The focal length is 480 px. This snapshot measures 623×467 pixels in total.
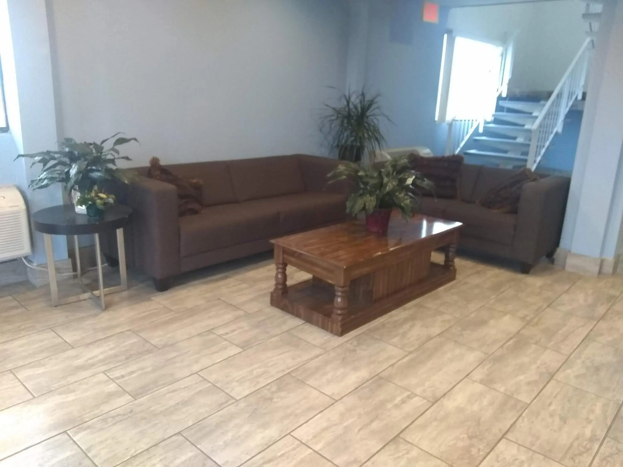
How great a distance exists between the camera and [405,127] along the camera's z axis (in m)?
6.39

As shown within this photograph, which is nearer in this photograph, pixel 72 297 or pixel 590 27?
pixel 72 297

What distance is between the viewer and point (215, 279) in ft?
12.0

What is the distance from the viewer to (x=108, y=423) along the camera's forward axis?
2.04 meters

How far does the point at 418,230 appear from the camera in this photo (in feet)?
11.3

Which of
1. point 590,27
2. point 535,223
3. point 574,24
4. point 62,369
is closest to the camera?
point 62,369

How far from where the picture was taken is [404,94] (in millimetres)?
6211

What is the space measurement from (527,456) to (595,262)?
2.66 meters

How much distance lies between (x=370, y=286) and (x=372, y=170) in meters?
0.79

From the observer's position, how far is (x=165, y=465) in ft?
5.96

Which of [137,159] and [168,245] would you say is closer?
[168,245]

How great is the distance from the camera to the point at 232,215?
3.73 metres

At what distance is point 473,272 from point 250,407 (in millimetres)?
2491

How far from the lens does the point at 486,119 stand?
25.8 ft

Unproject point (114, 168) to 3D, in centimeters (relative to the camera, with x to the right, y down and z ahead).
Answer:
(-135, -45, 333)

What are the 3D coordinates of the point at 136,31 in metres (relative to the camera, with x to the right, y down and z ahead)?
(-1.34, -1.55, 3.71)

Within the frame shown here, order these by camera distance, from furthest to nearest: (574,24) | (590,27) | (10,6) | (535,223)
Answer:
(574,24)
(590,27)
(535,223)
(10,6)

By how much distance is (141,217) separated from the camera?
10.8 ft

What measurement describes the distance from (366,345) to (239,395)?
835 mm

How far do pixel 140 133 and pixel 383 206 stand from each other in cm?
207

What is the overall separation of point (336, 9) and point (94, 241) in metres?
3.45

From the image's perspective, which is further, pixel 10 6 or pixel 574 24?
pixel 574 24

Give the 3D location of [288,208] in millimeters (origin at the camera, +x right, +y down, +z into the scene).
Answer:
(-188, -209, 4047)
